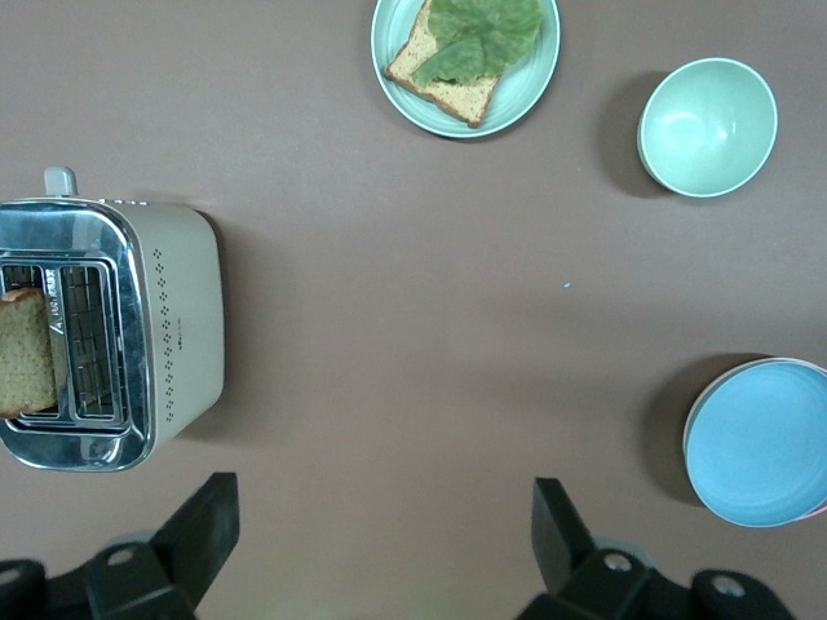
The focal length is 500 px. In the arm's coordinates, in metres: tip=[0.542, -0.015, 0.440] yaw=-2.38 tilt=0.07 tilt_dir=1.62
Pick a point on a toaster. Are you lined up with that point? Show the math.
Toaster: pixel (110, 333)
Going straight down, the gripper lands at: (425, 316)
Error right in the image ≈ -0.273 m
Error up in the image ≈ 0.014 m, after correcting for the viewing angle (in raw pixels, the point is below the landing spot)
Image right, in the arm's axes = (cos(yaw), sin(yaw)) = (cos(-2.38), sin(-2.38)) = (-0.724, -0.690)
Image up, in the arm's axes = (-sin(yaw), cos(yaw)) = (0.690, -0.724)
Move = error right * image right + error up * image up = -0.273 * (-0.724, -0.690) + 0.014 * (0.690, -0.724) = (0.207, 0.178) m
Target = tip + move = (0.542, -0.015) + (0.207, 0.178) = (0.749, 0.163) m
Distance to move = sqrt(0.207^2 + 0.178^2) = 0.273 m
Lined up (within 0.02 m)? 0.273 >= 0.02, so no
